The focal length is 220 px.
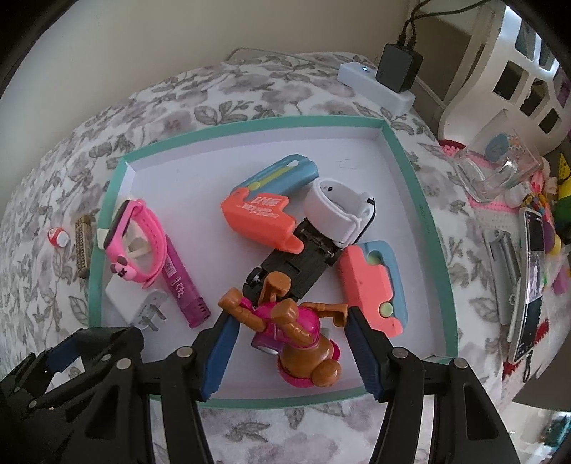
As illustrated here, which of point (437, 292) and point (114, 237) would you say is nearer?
point (114, 237)

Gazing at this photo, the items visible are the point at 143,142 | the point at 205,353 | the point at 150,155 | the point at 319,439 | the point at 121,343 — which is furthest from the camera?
the point at 143,142

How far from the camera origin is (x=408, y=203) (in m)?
0.176

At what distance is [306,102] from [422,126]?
166mm

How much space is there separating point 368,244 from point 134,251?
0.620ft

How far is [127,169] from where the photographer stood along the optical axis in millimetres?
189

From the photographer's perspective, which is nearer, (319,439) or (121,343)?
(121,343)

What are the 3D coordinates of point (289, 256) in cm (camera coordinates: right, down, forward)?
(0.0, 0.3, 14.1)

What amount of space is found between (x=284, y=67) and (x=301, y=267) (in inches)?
13.58

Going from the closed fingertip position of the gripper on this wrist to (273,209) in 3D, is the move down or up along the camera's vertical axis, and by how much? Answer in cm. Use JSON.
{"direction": "up", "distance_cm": 6.2}

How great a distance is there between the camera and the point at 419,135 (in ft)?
0.729

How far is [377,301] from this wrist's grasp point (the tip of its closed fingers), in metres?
0.058

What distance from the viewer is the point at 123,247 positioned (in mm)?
113

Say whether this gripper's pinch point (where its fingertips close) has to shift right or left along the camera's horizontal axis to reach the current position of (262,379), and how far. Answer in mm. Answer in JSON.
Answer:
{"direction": "left", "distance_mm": 21}

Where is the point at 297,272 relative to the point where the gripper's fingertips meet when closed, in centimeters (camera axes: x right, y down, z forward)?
(0.4, -2.3, 0.9)

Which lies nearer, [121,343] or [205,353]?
[205,353]

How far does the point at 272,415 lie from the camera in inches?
5.19

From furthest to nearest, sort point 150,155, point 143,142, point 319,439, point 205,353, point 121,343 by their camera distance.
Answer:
point 143,142
point 150,155
point 319,439
point 121,343
point 205,353

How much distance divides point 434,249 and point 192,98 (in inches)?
14.26

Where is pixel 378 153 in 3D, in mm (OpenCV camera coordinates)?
(94, -104, 203)

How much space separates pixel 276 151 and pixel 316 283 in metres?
0.134

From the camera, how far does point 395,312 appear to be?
0.135 meters

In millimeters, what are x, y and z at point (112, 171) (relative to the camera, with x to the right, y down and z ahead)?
(-239, -108, 211)

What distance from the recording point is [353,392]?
118 millimetres

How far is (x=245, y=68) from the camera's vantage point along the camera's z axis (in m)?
0.275

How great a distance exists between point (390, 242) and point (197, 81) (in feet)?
1.276

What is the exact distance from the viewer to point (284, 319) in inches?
3.42
